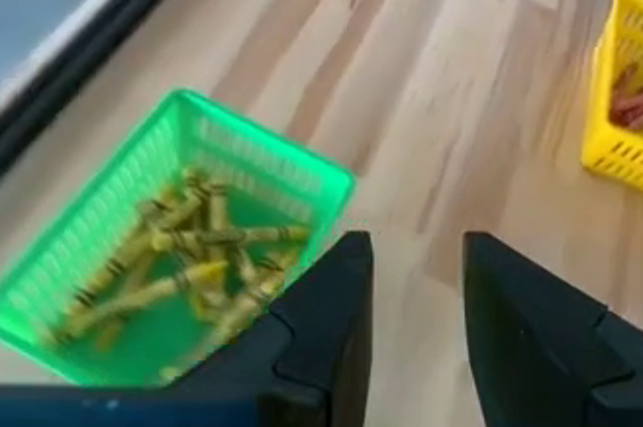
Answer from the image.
### Should the end effector go left or right so it's aligned with the green bin located at (157, 257)?
left

### From the tips of the fingers, how far forward along the approach axis is the green bin located at (157, 257)?
roughly 19.9 centimeters

